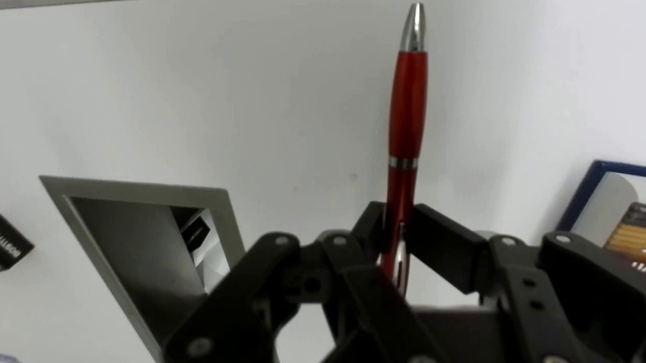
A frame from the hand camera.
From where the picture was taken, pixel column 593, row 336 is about 10.0 centimeters away.
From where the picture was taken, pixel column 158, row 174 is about 25.8 centimeters away.
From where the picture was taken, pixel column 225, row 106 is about 21.4 centimeters away.
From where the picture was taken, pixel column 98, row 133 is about 25.1 centimeters away.
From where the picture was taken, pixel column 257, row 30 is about 18.5 centimeters away.
